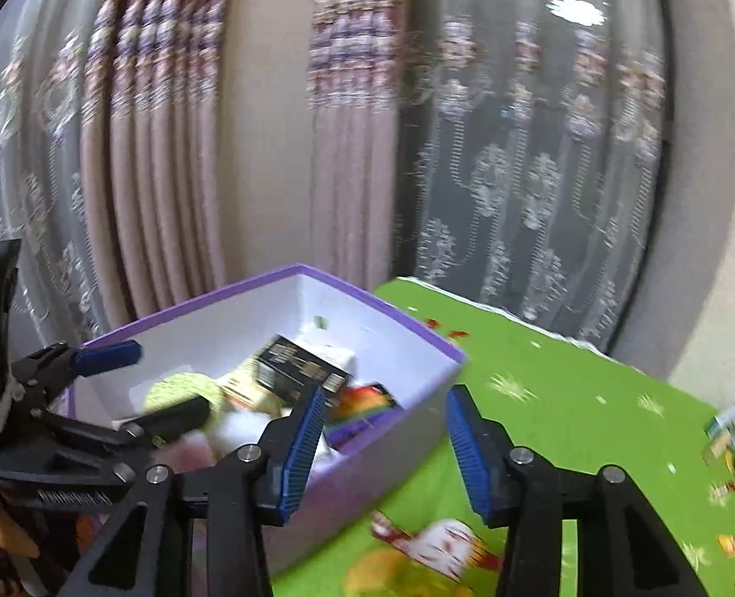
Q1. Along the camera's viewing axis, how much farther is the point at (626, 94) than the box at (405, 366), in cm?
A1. Roughly 15.2 centimetres.

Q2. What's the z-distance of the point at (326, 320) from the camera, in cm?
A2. Roughly 39.9 centimetres.

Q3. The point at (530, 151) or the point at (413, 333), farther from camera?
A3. The point at (530, 151).

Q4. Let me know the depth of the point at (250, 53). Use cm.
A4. Roughly 62.3 centimetres.

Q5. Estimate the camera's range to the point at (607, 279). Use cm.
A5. Roughly 69.4 centimetres.

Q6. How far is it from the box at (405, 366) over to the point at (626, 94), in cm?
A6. Roughly 81.0 centimetres.

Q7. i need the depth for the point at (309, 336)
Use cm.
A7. Roughly 42.2 centimetres.

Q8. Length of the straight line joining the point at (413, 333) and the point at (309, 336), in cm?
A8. Roughly 16.8 centimetres.

